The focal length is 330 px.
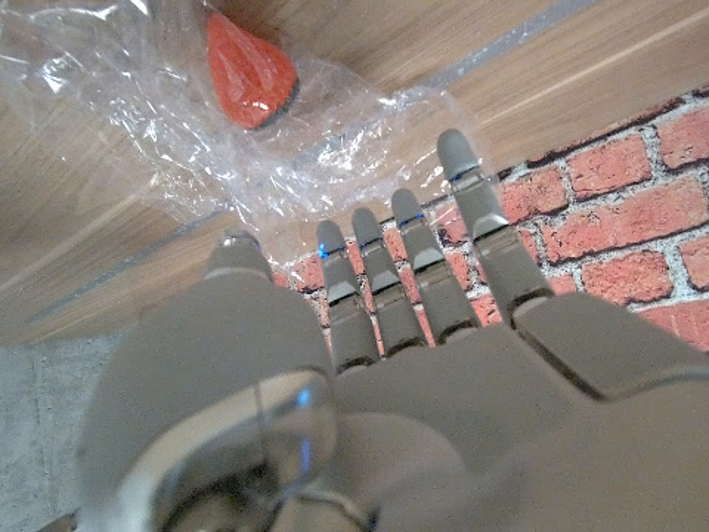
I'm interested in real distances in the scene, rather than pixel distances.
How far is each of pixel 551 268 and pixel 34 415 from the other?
0.992 m

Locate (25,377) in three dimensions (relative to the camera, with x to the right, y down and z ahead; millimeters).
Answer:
(-667, 210, 700)

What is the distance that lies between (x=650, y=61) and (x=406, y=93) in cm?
24.6

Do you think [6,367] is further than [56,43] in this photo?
Yes

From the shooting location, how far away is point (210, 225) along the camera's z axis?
0.394 m

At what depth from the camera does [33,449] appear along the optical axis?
2.217 feet

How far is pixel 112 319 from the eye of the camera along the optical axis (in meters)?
0.717

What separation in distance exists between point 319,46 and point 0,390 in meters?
0.881

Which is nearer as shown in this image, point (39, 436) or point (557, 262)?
point (557, 262)

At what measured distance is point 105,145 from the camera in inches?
8.91

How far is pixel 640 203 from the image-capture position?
1.306 ft

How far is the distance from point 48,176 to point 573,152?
1.809 feet

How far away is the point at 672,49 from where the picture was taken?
28.3cm

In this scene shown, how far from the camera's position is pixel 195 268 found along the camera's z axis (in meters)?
0.532

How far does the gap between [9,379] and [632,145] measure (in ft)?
3.693

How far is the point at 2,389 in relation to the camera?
0.669 meters

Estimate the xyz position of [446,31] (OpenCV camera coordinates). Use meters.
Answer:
(0.058, -0.134, 0.205)

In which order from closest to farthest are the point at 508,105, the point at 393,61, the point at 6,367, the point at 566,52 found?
the point at 393,61 < the point at 566,52 < the point at 508,105 < the point at 6,367

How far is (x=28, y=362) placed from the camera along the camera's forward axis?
2.332 feet

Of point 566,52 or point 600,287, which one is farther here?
point 600,287

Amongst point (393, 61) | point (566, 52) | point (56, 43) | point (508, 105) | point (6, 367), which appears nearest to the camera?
point (56, 43)

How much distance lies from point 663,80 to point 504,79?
218 millimetres

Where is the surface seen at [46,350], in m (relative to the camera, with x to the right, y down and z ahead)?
(-0.659, 0.169, 0.737)
